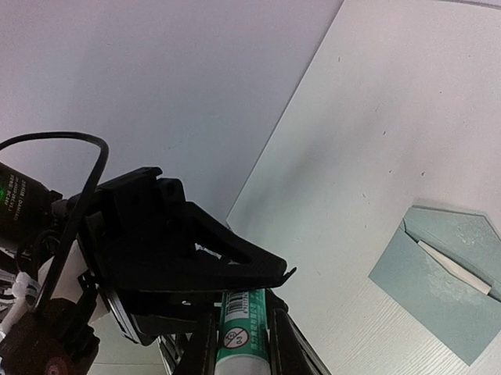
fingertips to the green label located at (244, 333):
9 mm
